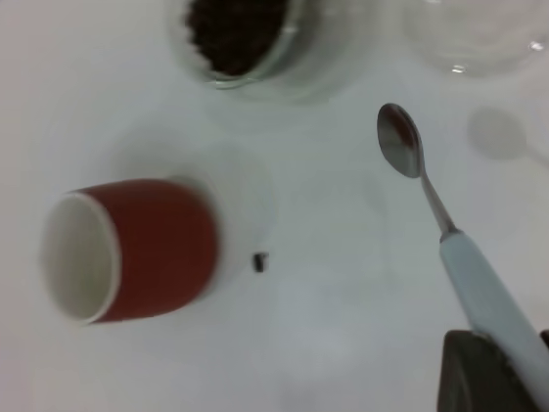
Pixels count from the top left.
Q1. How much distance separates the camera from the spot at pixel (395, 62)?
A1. Approx. 335 millimeters

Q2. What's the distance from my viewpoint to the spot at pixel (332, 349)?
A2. Approx. 365 millimeters

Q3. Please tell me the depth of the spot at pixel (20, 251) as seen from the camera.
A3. Approx. 550 millimeters

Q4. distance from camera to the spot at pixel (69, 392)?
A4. Approx. 517 millimeters

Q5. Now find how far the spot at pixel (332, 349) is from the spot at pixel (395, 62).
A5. Approx. 174 millimeters

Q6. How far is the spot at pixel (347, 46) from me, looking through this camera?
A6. Approx. 351 millimeters

